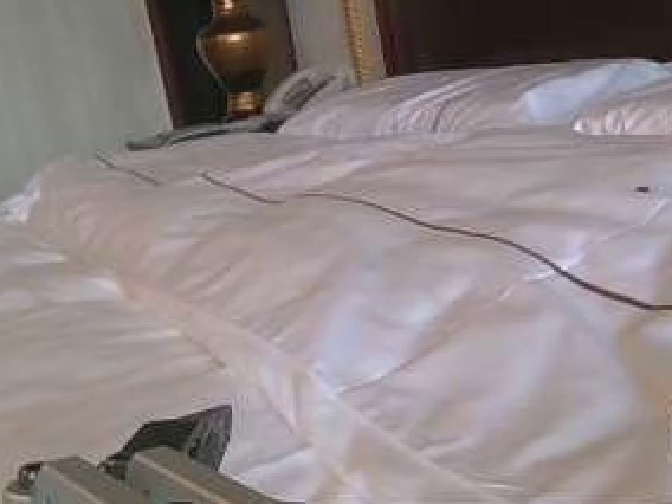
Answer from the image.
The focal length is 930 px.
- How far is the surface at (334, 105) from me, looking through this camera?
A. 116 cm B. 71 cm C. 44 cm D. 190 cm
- D. 190 cm
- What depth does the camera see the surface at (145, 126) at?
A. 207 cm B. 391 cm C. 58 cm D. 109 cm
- B. 391 cm
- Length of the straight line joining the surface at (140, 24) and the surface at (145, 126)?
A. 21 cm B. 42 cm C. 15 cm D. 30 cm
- B. 42 cm
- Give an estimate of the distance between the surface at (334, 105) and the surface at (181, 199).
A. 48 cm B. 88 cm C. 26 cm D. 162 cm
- B. 88 cm
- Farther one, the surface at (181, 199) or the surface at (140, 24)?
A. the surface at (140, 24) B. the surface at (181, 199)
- A. the surface at (140, 24)
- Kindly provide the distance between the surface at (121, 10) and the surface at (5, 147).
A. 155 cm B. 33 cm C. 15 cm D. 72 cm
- D. 72 cm
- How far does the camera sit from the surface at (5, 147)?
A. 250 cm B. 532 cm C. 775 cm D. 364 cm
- D. 364 cm
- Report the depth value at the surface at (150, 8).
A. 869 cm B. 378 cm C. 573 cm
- B. 378 cm
